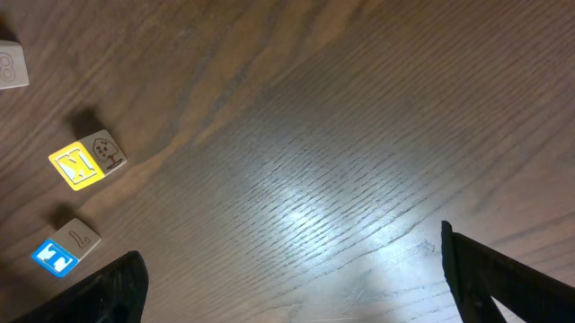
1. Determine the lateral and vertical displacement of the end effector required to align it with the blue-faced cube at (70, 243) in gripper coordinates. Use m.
0.179 m to the left, 0.092 m down
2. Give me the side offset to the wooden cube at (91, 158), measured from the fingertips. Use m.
0.136 m to the left
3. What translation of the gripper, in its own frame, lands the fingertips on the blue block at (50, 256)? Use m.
0.192 m to the left, 0.099 m down, 0.109 m forward
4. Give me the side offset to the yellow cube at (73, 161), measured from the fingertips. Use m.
0.149 m to the left
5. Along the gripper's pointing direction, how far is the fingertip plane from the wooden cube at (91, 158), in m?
0.112 m
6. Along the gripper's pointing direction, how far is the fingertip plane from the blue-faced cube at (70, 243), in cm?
11.6 cm
